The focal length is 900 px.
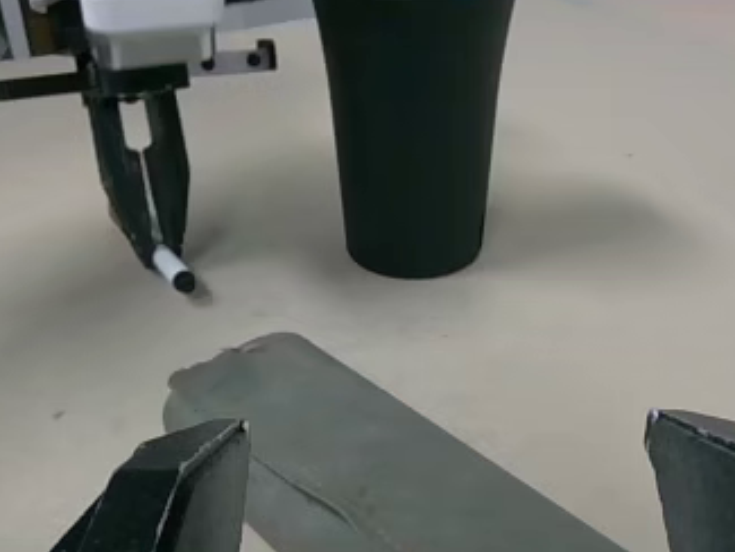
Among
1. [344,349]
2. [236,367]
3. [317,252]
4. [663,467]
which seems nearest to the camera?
[663,467]

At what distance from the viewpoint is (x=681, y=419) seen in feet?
0.327

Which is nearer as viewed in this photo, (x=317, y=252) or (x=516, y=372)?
(x=516, y=372)

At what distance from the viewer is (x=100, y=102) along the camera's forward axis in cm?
35.7

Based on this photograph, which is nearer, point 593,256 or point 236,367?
point 236,367

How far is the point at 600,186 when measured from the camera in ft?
1.449

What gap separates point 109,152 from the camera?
0.365 meters

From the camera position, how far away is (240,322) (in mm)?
339

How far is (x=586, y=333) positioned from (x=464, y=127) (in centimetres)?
9.0

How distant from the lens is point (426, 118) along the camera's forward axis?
33.7 centimetres

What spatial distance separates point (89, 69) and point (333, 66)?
0.306 ft

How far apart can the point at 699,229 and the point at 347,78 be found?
0.172 m

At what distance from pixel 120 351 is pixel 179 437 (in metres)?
0.244

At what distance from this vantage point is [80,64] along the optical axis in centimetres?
35.0

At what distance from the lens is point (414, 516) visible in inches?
8.05

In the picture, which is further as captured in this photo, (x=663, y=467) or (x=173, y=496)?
(x=663, y=467)

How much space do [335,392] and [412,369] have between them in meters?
0.063

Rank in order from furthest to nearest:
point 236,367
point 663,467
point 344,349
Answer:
1. point 344,349
2. point 236,367
3. point 663,467

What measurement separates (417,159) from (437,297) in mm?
54

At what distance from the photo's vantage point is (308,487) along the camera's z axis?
0.708ft

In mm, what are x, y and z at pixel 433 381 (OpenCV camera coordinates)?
(22, 36, 303)

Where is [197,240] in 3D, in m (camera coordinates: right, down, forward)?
(-0.076, -0.015, 0.402)

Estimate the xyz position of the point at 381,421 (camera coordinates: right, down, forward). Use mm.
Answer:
(3, 40, 239)
